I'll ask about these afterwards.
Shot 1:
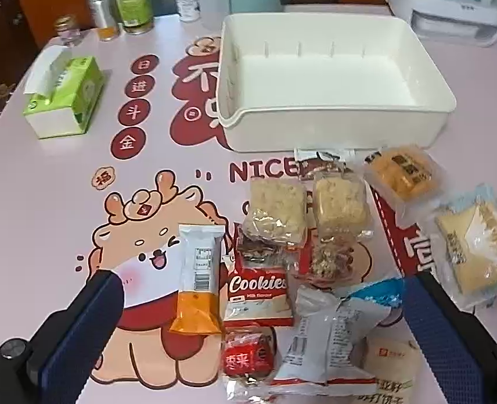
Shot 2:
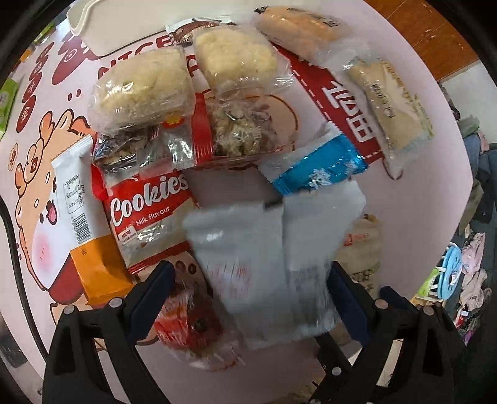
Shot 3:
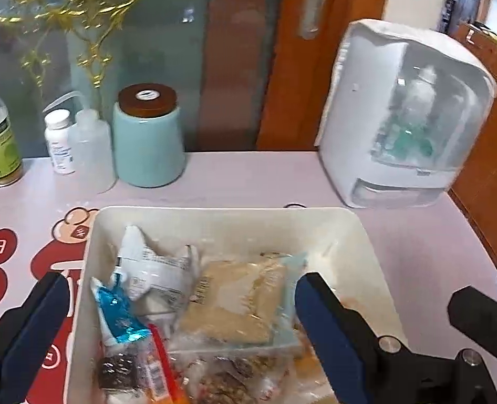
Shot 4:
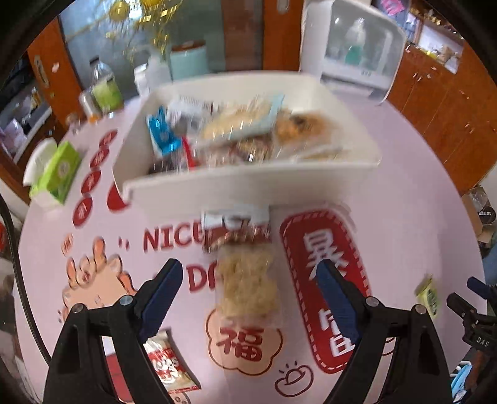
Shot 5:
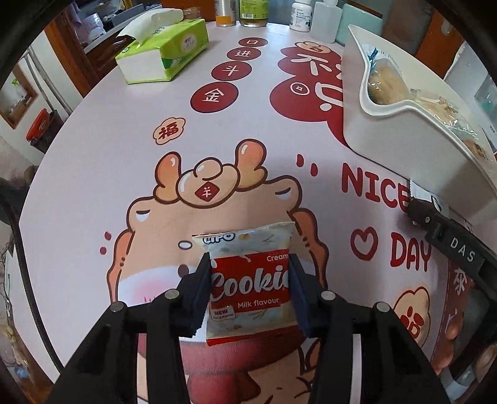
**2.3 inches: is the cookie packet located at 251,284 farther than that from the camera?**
yes

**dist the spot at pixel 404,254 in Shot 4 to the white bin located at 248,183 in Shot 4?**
9.8 inches

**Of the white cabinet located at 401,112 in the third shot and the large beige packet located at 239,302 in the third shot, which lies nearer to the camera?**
the large beige packet

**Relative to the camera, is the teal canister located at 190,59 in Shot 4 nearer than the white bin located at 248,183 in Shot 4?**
no

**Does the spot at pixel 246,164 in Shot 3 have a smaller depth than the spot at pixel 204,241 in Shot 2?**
no

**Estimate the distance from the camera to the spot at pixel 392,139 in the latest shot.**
4.7 inches

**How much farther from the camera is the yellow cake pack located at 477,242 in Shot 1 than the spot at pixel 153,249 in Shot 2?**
9.4 inches

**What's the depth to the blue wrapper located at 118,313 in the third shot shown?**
10.9 inches

